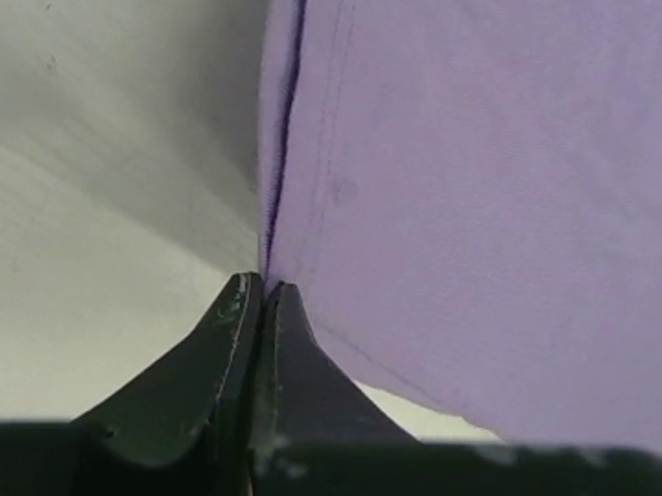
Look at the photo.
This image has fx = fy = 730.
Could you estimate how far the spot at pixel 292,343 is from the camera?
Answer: 10.6 centimetres
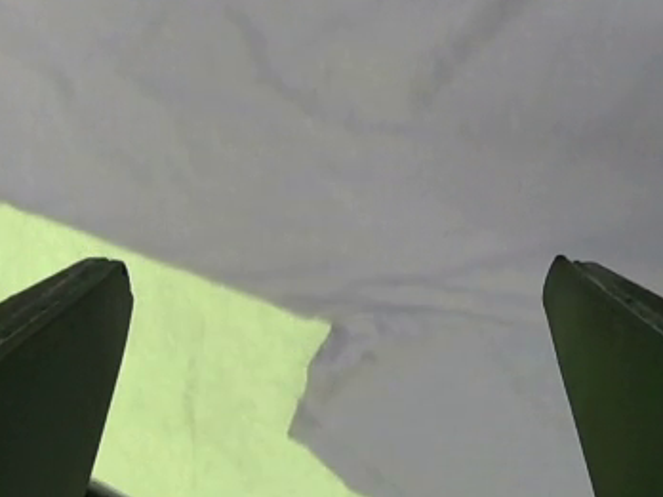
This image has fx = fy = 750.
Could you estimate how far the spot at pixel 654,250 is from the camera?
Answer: 30.1 centimetres
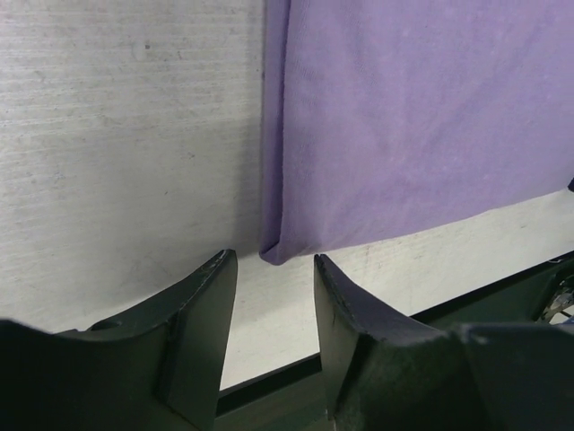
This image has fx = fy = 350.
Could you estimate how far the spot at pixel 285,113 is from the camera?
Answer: 12.2 centimetres
